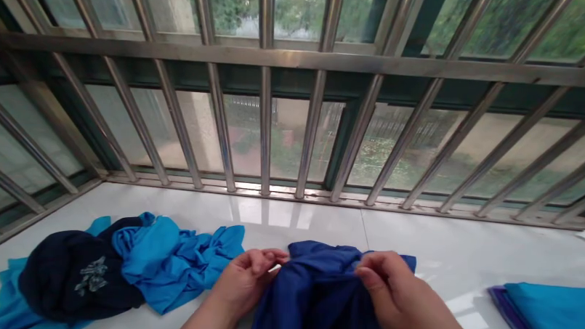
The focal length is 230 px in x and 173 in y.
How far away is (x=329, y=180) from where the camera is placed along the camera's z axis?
2.247 feet

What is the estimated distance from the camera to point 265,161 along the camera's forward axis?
575mm

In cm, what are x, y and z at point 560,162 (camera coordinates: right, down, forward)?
(71.4, -0.1, 63.2)

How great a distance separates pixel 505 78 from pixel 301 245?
0.522 m

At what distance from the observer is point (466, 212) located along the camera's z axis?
62.7 centimetres

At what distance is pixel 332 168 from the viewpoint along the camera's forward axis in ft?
2.171

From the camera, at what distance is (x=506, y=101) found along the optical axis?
0.506 meters

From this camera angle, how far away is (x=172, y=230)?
41.8 cm

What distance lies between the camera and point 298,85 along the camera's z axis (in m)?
0.511

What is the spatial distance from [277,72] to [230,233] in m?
0.456

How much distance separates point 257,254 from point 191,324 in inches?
5.76

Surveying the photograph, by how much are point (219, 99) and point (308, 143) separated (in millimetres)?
220

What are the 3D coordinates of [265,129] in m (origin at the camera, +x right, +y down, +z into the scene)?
(-0.061, -0.096, 0.519)

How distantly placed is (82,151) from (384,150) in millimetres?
4979

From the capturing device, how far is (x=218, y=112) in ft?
1.666

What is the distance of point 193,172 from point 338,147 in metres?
0.404

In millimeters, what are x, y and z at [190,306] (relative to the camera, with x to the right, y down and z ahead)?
(-173, 316, 327)

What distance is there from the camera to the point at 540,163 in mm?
530
